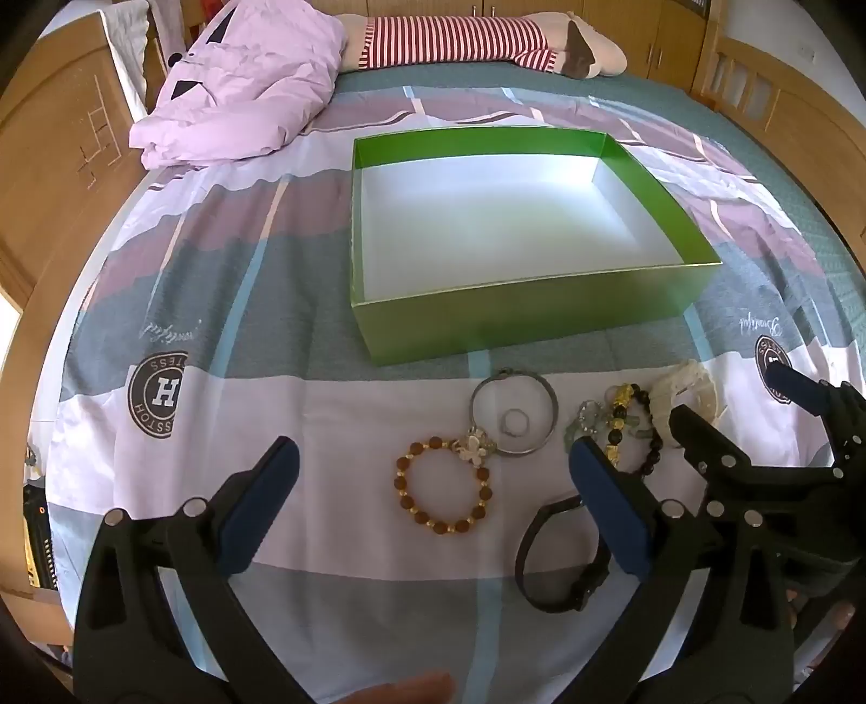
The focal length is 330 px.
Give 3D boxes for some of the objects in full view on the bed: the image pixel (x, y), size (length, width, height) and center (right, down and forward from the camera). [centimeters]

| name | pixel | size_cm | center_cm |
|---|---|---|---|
| green box | [464, 239] | [29.9, 21.8, 7.3] | [7.8, -11.7, 25.5] |

